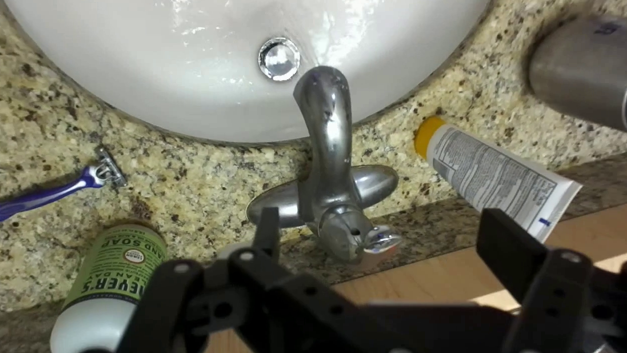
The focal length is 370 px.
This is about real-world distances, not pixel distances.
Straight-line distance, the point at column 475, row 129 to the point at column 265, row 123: twenty-two centimetres.
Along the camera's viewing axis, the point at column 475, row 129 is thirty-nine centimetres out.
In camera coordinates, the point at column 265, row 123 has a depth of thirty-five centimetres.
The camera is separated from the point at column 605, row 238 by thirty-five centimetres.
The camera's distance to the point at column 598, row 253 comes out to thirty-three centimetres.
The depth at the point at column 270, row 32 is thirty-one centimetres.
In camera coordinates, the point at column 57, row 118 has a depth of thirty centimetres.
